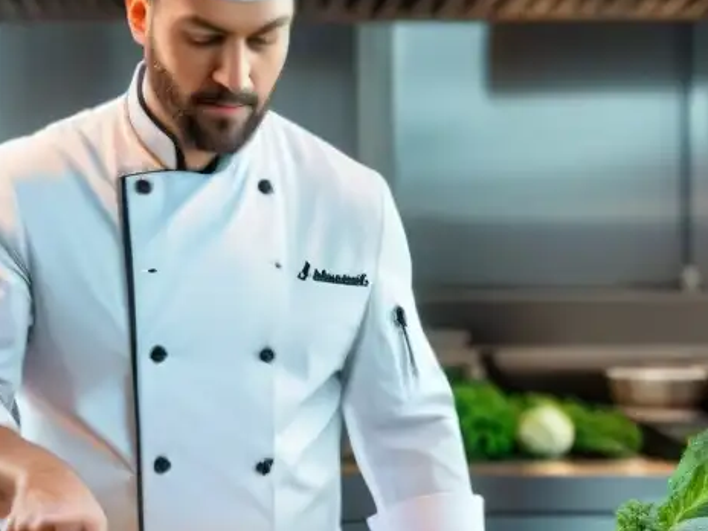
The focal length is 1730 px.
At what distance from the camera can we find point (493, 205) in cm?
501

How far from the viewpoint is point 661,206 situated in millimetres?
5065

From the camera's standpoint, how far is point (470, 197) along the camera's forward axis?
197 inches

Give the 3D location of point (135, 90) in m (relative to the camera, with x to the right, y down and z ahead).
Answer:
(-0.29, -0.23, 2.32)

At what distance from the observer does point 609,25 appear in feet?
16.5

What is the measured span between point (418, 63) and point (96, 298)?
9.41 ft

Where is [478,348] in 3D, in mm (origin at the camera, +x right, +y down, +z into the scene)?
(349, 235, 4930)

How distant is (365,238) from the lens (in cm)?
235

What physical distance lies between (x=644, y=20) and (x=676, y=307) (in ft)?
2.70

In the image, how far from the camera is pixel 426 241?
497 centimetres

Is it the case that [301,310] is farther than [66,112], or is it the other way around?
[66,112]

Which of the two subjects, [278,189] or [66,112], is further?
[66,112]

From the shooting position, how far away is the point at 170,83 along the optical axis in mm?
2078

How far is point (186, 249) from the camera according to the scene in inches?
87.7

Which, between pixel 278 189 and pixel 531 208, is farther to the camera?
pixel 531 208

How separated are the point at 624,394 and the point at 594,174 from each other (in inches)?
35.4

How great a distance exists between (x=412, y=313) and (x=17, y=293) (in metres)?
0.54

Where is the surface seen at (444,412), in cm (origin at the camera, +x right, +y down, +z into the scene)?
(12, 19, 228)

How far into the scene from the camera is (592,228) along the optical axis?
5.04m

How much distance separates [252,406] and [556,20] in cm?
297

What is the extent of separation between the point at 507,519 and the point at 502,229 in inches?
67.6
